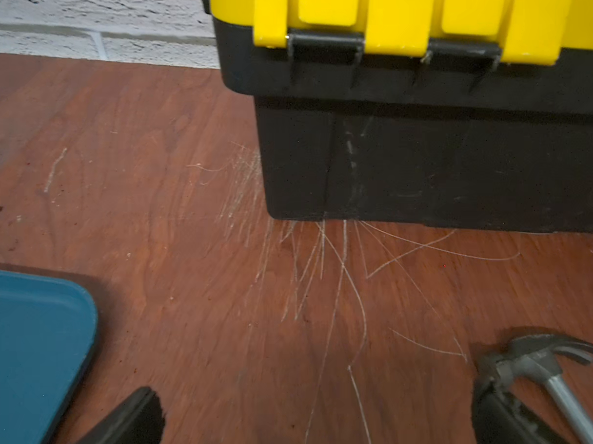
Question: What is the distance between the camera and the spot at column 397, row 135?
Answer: 171 millimetres

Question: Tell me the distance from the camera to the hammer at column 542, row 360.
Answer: 150 millimetres

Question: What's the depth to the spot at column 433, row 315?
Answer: 184 millimetres

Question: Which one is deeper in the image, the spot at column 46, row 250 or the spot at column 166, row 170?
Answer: The spot at column 166, row 170

